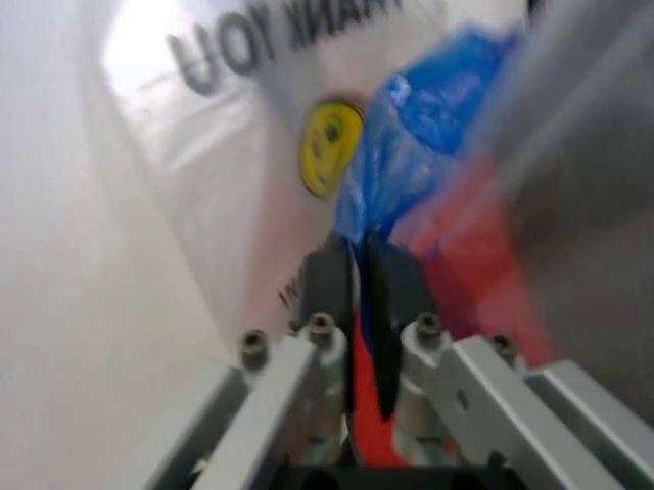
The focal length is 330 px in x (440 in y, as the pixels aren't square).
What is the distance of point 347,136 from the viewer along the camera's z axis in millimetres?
333

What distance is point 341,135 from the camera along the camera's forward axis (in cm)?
32.8

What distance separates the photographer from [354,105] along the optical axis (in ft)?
1.081

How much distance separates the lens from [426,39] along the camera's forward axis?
0.347 meters
